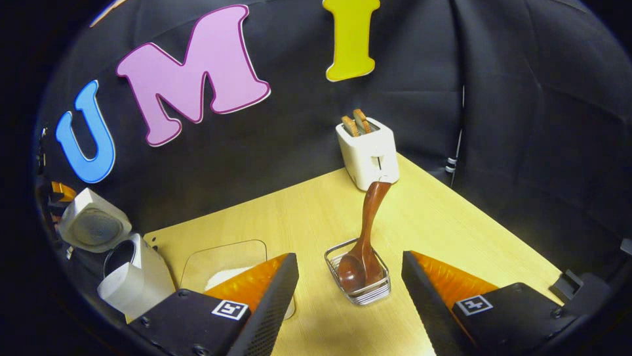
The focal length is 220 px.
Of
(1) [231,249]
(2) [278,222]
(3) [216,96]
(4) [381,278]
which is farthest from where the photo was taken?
(2) [278,222]

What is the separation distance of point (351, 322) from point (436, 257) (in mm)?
212

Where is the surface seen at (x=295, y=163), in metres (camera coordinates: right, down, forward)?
(-0.068, -0.052, 0.690)

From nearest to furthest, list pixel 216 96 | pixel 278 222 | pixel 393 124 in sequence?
pixel 216 96 → pixel 278 222 → pixel 393 124

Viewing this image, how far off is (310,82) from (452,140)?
1.863 feet

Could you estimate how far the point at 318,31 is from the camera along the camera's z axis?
0.42 m

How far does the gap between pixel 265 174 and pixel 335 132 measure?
0.906 feet

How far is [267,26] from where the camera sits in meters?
0.38

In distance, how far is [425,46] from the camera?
0.48 meters

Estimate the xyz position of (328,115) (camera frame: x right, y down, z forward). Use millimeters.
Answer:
(36, -217, 618)

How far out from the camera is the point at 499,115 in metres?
0.44

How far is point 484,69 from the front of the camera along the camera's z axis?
0.42 metres

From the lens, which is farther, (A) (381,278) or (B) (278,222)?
(B) (278,222)

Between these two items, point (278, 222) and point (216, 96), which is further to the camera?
point (278, 222)

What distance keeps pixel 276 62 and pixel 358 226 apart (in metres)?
0.51

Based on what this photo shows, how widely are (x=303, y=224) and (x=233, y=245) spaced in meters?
0.21

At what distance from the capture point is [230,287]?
9.8cm

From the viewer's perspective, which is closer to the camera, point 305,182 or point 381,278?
point 381,278

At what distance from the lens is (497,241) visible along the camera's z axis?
29.0 centimetres

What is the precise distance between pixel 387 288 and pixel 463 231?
0.719ft

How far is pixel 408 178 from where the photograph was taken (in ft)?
1.88

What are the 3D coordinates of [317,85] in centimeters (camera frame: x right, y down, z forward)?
(-0.1, -29.2, 54.0)

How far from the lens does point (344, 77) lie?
1.789ft
